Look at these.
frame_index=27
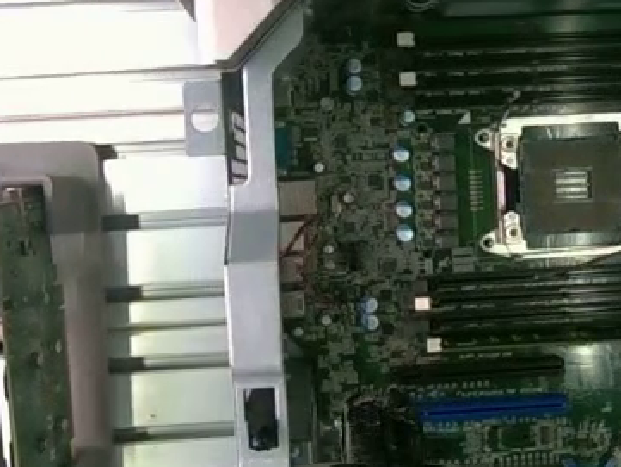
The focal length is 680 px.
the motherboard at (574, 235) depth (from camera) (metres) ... 0.353
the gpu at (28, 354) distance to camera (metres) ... 0.318
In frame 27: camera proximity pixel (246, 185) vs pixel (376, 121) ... pixel (246, 185)
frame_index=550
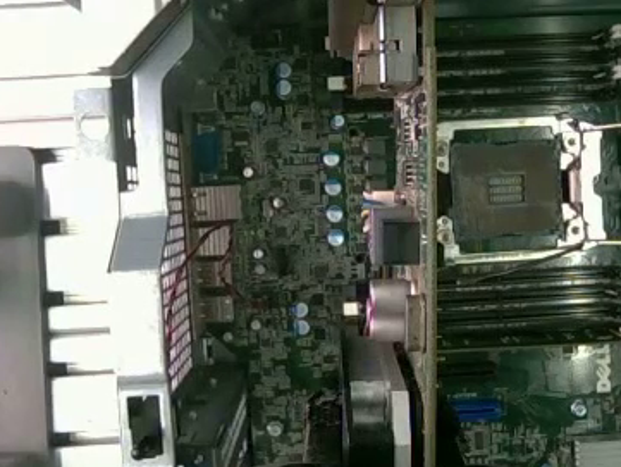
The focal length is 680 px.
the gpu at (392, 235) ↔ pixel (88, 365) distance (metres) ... 0.300
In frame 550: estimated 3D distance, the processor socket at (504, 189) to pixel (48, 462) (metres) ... 0.292
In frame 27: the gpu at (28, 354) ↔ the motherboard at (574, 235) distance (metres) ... 0.277
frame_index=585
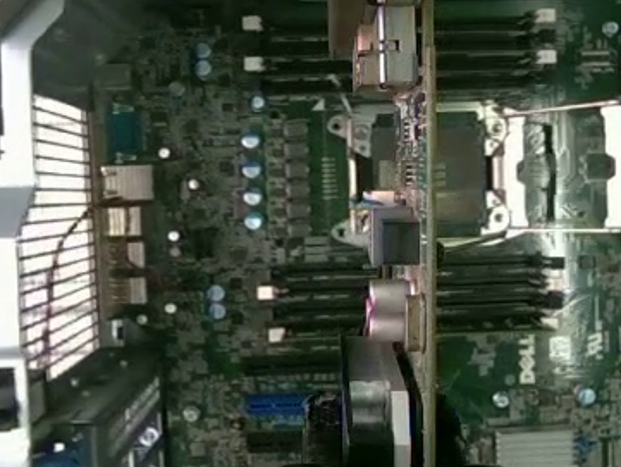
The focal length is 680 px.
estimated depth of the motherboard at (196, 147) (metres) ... 0.354
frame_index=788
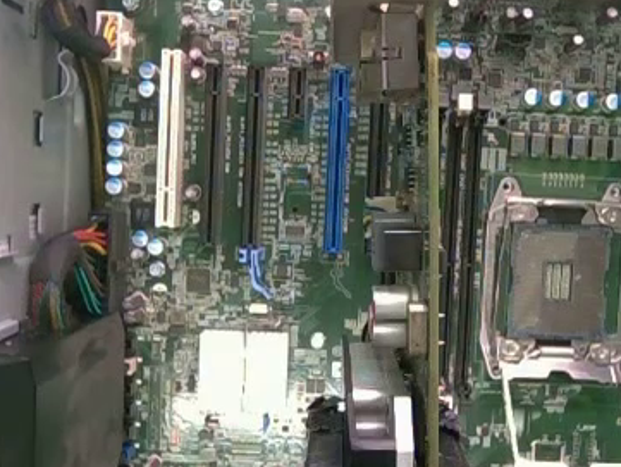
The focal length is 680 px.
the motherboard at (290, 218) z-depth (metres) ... 0.342
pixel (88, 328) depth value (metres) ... 0.283
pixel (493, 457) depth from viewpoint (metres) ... 0.343
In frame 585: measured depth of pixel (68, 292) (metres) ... 0.288
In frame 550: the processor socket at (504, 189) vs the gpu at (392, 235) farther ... processor socket
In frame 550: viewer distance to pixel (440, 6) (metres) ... 0.337
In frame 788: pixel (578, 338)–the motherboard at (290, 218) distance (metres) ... 0.159
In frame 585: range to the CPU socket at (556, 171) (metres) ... 0.346
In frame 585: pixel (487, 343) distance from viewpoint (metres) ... 0.355
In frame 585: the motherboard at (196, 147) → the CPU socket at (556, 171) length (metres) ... 0.187
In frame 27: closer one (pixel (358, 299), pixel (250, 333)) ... pixel (250, 333)
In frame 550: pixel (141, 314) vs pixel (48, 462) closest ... pixel (141, 314)
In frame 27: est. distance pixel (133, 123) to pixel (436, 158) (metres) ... 0.166
